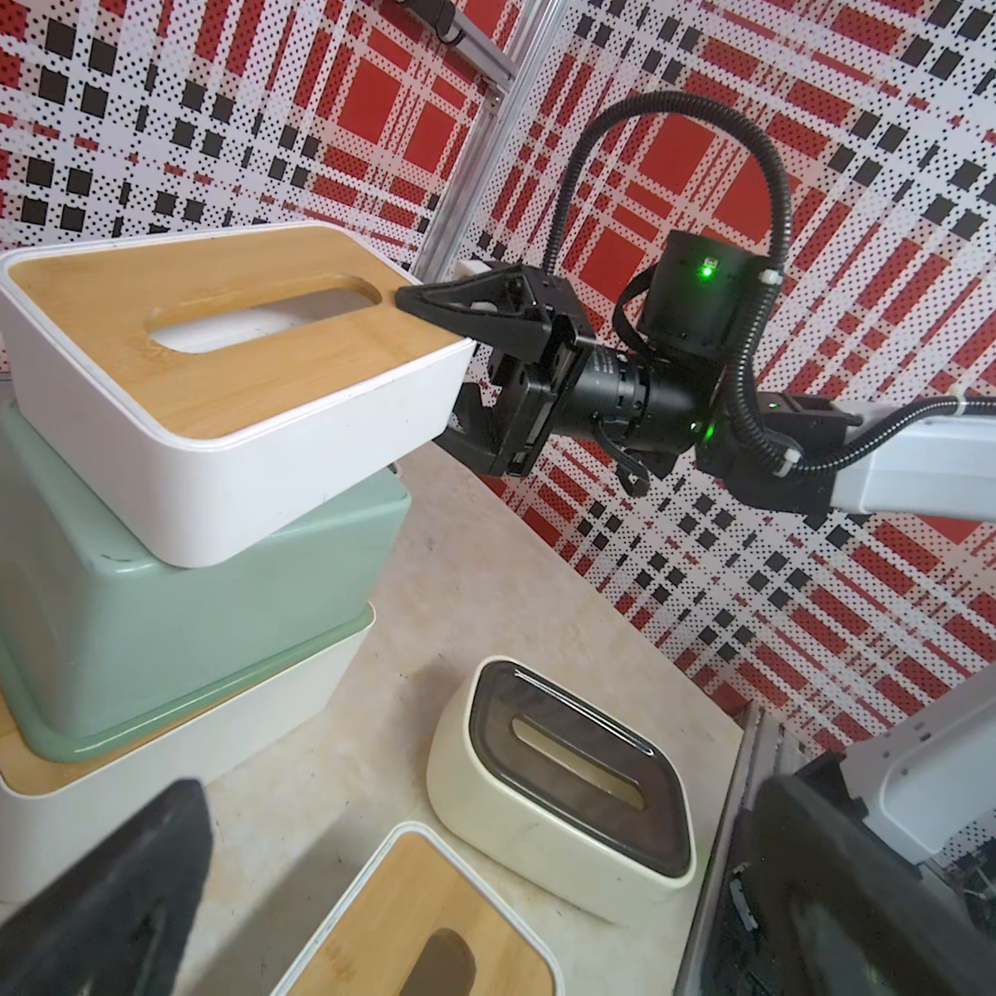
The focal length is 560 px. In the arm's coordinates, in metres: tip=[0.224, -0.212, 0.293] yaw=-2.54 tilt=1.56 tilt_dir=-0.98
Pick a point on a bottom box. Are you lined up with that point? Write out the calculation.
Bottom box: pixel (36, 811)
Spot straight below the gripper: below the picture
Gap right in the picture ≈ -0.105 m
Gap up in the picture ≈ 0.083 m
Picture right, in the arm's axes = (cos(yaw), sin(yaw)) = (cos(-2.54), sin(-2.54)) = (-0.824, -0.566)
Picture up, in the arm's axes = (-sin(yaw), cos(yaw)) = (0.566, -0.824)
Move = gap right × picture right + gap up × picture up = -0.105 × (-0.824, -0.566) + 0.083 × (0.566, -0.824) = (0.133, -0.009) m
New position = tip + move = (0.224, -0.212) + (0.133, -0.009) = (0.357, -0.221) m
Distance to move = √(0.133² + (-0.009)²) = 0.133 m
Lined up (within 0.02 m)? 0.133 ≥ 0.02, so no
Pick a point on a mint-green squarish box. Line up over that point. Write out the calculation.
Mint-green squarish box: pixel (119, 641)
Spot straight below the gripper: below the picture
Gap right in the picture ≈ -0.098 m
Gap up in the picture ≈ 0.107 m
Picture right, in the arm's axes = (cos(yaw), sin(yaw)) = (cos(-2.54), sin(-2.54)) = (-0.824, -0.566)
Picture up, in the arm's axes = (-sin(yaw), cos(yaw)) = (0.566, -0.824)
Move = gap right × picture right + gap up × picture up = -0.098 × (-0.824, -0.566) + 0.107 × (0.566, -0.824) = (0.141, -0.033) m
New position = tip + move = (0.224, -0.212) + (0.141, -0.033) = (0.365, -0.245) m
Distance to move = √(0.141² + (-0.033)²) = 0.145 m
Lined up before moving (within 0.02 m)? 0.145 ≥ 0.02, so no
